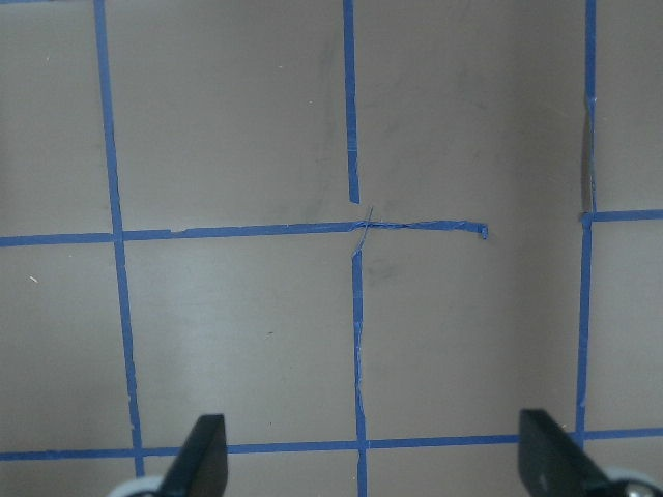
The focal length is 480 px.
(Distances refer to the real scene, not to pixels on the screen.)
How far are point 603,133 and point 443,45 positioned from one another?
0.180m

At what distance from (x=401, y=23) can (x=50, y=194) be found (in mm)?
386

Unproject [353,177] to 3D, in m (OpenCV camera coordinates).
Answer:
(0.021, -0.072, 0.480)

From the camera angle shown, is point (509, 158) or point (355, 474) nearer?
point (509, 158)

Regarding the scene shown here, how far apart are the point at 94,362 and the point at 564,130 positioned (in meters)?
0.535

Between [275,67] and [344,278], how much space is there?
0.715 ft

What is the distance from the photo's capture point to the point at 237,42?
1.519ft

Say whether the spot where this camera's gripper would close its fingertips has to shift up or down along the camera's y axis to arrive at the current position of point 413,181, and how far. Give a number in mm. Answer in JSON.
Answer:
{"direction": "up", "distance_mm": 126}

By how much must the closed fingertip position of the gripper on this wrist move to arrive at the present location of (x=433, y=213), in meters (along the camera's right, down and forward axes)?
(0.089, -0.094, 0.324)

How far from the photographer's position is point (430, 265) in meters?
0.491

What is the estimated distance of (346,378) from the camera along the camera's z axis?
507 millimetres

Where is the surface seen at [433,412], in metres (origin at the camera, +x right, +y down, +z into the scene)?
(0.107, 0.173, 0.512)

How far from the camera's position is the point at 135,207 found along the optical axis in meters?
0.485

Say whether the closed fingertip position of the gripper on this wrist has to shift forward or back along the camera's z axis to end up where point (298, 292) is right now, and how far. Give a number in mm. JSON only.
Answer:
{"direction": "forward", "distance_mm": 335}

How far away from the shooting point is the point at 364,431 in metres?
0.515

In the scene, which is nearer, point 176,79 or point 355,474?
point 176,79

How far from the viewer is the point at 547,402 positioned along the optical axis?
0.510 meters

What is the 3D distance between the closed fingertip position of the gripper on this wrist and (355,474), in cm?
40.7

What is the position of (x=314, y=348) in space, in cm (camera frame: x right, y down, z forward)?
(-1.9, 10.3, 50.3)

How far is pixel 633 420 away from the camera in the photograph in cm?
51.3

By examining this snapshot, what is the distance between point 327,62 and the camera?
18.31 inches

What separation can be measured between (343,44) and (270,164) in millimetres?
135

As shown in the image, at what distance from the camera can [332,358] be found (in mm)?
505

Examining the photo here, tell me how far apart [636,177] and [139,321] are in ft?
1.725
